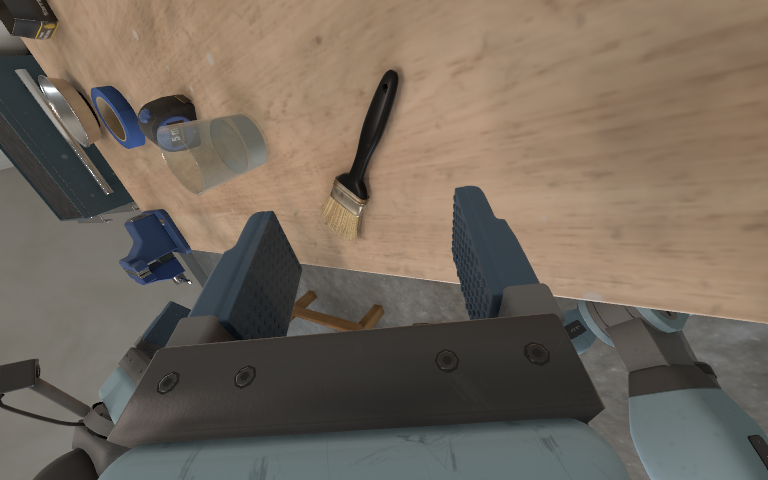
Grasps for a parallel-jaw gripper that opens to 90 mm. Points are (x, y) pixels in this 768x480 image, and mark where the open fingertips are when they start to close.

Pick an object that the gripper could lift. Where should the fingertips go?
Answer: [[331, 176], [376, 207]]

